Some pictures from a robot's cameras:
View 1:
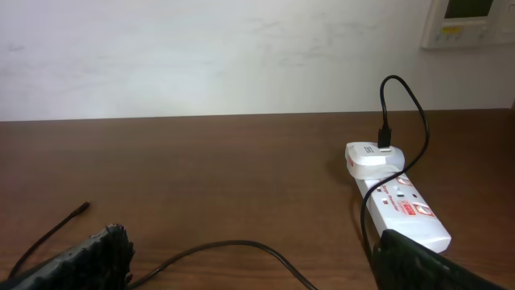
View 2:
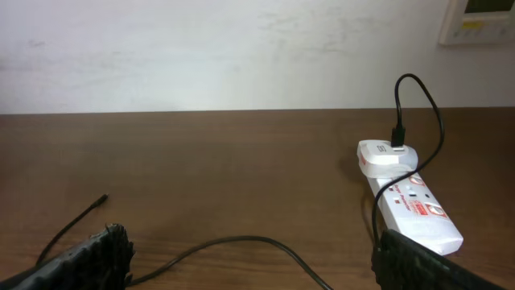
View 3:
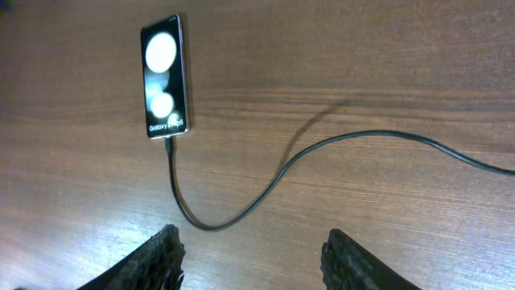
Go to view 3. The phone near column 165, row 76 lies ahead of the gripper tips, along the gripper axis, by 30 centimetres.
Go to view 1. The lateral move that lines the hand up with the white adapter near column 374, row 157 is 16 centimetres right.
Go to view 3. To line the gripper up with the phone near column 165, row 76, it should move 13 centimetres left and 1 centimetre up.
